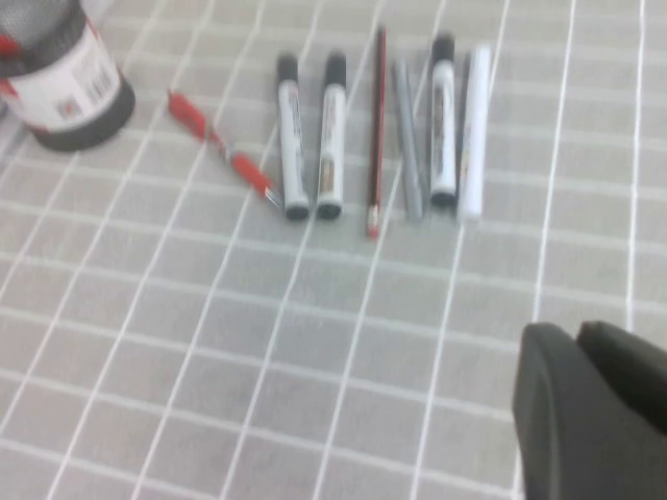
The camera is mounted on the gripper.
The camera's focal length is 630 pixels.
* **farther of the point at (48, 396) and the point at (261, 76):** the point at (261, 76)
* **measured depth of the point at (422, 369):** 35 cm
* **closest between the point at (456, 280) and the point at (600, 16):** the point at (456, 280)
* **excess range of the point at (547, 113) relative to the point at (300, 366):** 6 cm
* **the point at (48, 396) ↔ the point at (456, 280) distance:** 25 cm
